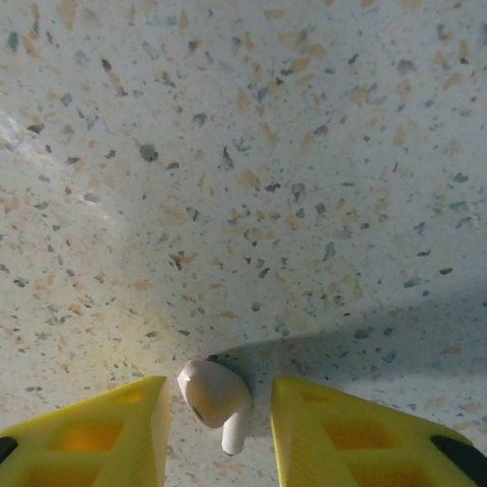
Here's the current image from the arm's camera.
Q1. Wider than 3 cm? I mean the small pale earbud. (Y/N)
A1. N

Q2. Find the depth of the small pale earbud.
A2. 9.3 cm.

